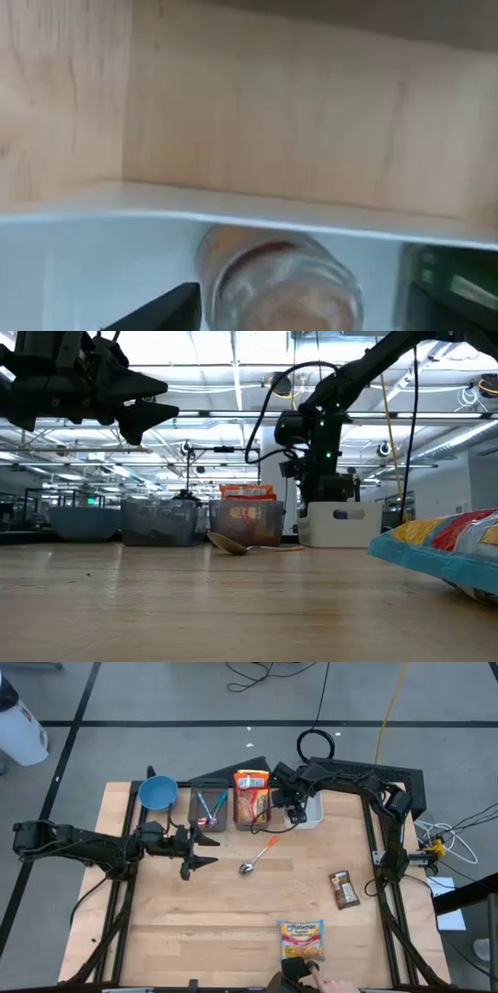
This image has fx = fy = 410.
* **gap fingertips the small jar at pixel (281, 307):** 14 mm
